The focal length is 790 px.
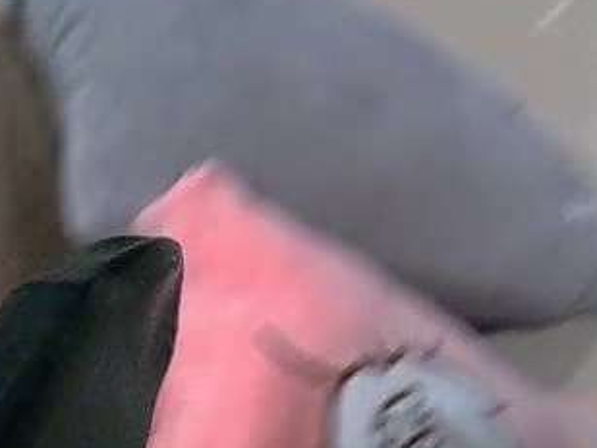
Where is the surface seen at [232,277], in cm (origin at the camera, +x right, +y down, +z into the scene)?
(-1.6, 1.3, 19.9)

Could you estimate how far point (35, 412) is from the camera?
0.068 metres

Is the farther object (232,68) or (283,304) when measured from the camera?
(232,68)

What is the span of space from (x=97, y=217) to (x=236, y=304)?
0.063 meters

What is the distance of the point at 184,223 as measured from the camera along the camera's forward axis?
8.34 inches

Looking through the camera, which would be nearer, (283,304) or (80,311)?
(80,311)

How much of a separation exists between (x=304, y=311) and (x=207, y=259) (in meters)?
0.029

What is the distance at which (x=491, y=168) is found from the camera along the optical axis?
1.190 ft

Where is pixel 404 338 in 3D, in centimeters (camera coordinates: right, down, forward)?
(2.9, 3.1, 20.9)

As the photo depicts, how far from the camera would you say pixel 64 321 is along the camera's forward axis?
7.6cm

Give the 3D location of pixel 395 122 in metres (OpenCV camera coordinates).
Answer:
(0.039, -0.041, 0.315)

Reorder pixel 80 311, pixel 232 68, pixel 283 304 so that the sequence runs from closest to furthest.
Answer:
pixel 80 311 < pixel 283 304 < pixel 232 68

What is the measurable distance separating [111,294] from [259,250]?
122 mm

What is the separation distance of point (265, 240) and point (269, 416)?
0.050 m

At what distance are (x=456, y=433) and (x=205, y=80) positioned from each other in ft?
0.451

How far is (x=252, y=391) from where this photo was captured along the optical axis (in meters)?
0.177

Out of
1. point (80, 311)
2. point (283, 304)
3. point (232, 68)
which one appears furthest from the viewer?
point (232, 68)

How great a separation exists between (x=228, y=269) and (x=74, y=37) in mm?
107

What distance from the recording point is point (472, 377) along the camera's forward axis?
21.5cm

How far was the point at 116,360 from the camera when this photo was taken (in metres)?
0.086

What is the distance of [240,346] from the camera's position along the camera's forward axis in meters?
0.185

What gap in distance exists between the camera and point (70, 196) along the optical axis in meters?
0.238
